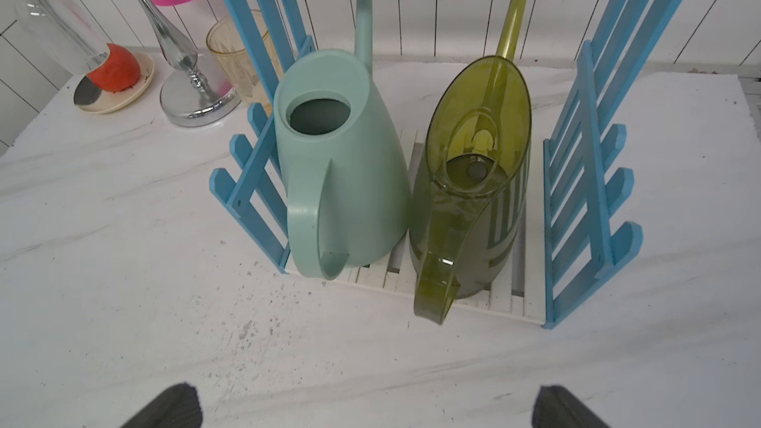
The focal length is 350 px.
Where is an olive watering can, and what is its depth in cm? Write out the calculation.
Location: (469, 191)
Endpoints: (427, 134), (530, 144)
Span in pixels = √((530 - 427)² + (144 - 134)²) = 103 px
True span ≈ 7.7 cm
Distance = focal length · true span / span in pixels = 350 · 7.7 / 103 = 26.2 cm
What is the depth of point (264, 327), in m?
0.39
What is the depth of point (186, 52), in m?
0.54
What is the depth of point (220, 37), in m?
0.44
